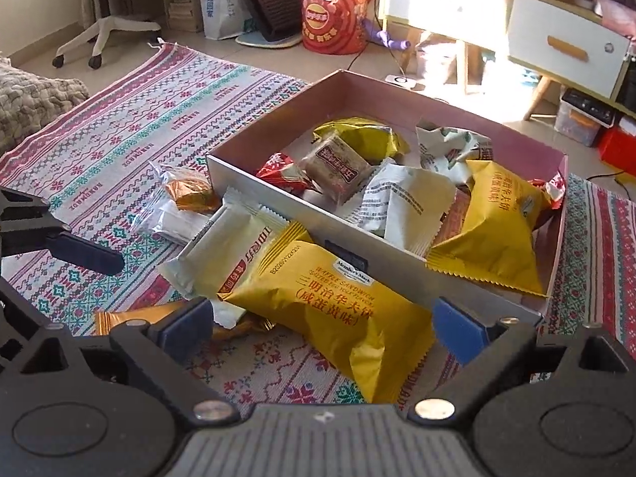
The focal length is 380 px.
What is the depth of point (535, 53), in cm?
89.1
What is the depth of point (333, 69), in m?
1.232
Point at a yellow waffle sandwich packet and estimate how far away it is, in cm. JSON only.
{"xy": [366, 329], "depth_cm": 18.2}
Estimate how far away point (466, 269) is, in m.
0.194
